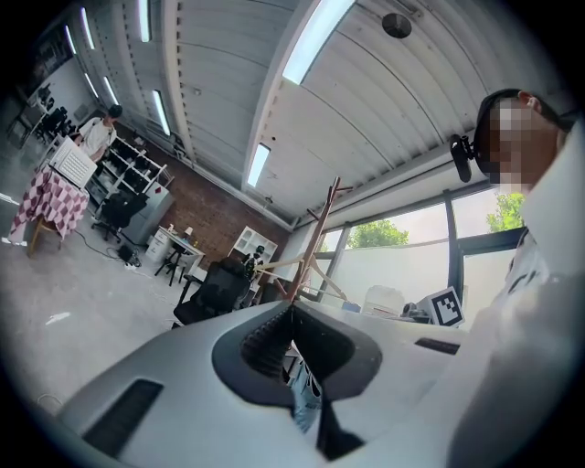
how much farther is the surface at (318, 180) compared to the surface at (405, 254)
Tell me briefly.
The depth of the surface at (318, 180) exceeds that of the surface at (405, 254) by 108 centimeters.
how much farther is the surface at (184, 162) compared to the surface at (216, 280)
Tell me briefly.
The depth of the surface at (184, 162) exceeds that of the surface at (216, 280) by 170 centimeters.
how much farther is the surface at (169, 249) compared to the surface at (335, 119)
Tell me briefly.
The depth of the surface at (169, 249) exceeds that of the surface at (335, 119) by 137 centimeters.
